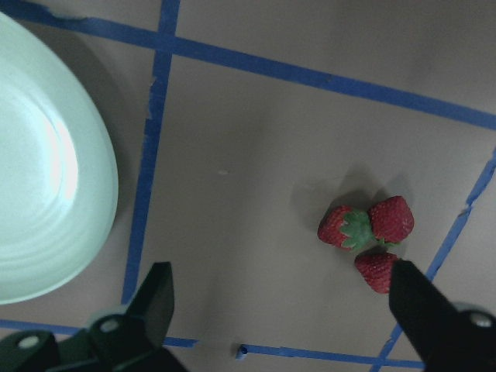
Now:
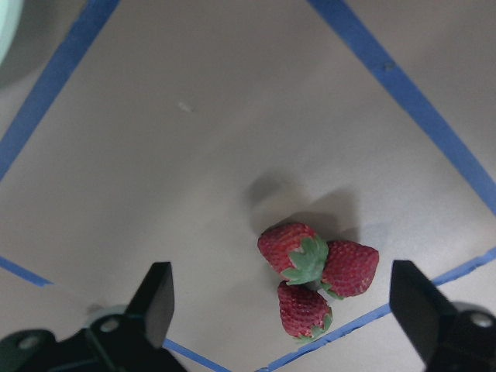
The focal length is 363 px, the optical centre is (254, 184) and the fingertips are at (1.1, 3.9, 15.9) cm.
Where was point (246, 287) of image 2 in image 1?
[332, 275]
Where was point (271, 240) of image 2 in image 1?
[324, 228]
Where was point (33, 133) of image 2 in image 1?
[144, 238]
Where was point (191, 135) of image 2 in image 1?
[235, 187]
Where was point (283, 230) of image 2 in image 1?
[328, 217]
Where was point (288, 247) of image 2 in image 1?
[336, 225]
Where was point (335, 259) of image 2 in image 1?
[376, 218]
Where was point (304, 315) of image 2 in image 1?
[382, 271]
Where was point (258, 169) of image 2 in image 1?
[289, 186]
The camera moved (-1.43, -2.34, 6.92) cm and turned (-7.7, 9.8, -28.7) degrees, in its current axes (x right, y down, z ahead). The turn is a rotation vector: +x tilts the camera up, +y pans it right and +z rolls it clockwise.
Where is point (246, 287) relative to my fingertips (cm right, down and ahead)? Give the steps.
Same point in image 1: (332, 275)
Lens distortion: small
Corrected for the turn = (332, 275) rotated by (7.7, -9.8, 28.7) degrees = (231, 236)
Shift in y = 236 − 287 = -51 px
Pixels from centre = 236 − 184 = 52 px
Depth = (focal length × move down − pixels from centre × move ahead) ÷ shift = (363 × (-2.34) − 52 × 6.92) ÷ (-51) = (-849.42 − 359.84) ÷ (-51) = -1209.26 ÷ (-51) = 23.7 cm
Right of the camera = (x − centre x) × depth ÷ focal length = (246 − 254) × 23.7 ÷ 363 = -0.5 cm
Down from the camera = (y − centre y) × depth ÷ focal length = (287 − 184) × 23.7 ÷ 363 = 6.7 cm
From the fingertips = (right, down, depth) − fingertips = (-0.5, 6.7, 23.7) − (1.1, 3.9, 15.9) = (-1.6, 2.8, 7.8) cm
Would the fingertips close on that exact spot? no
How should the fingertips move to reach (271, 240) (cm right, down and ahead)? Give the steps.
Same point in image 1: (324, 228)
Lens distortion: small
Corrected for the turn = (324, 228) rotated by (7.7, -9.8, 28.7) degrees = (246, 193)
Shift in y = 193 − 240 = -47 px
Pixels from centre = 193 − 184 = 9 px
Depth = (focal length × move down − pixels from centre × move ahead) ÷ shift = (363 × (-2.34) − 9 × 6.92) ÷ (-47) = (-849.42 − 62.28) ÷ (-47) = -911.7 ÷ (-47) = 19.4 cm
Right of the camera = (x − centre x) × depth ÷ focal length = (271 − 254) × 19.4 ÷ 363 = 0.9 cm
Down from the camera = (y − centre y) × depth ÷ focal length = (240 − 184) × 19.4 ÷ 363 = 3.0 cm
From the fingertips = (right, down, depth) − fingertips = (0.9, 3.0, 19.4) − (1.1, 3.9, 15.9) = (-0.2, -0.9, 3.5) cm
Would the fingertips close on that exact spot? no
